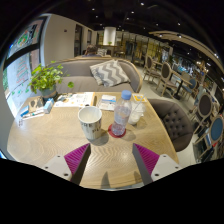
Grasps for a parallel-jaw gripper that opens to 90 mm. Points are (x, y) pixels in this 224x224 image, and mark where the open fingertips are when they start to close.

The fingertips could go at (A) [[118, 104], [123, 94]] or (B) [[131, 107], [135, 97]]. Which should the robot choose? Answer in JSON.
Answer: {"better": "A", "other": "slips"}

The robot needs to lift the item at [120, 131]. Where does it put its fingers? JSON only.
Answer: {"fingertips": [[113, 99], [136, 103]]}

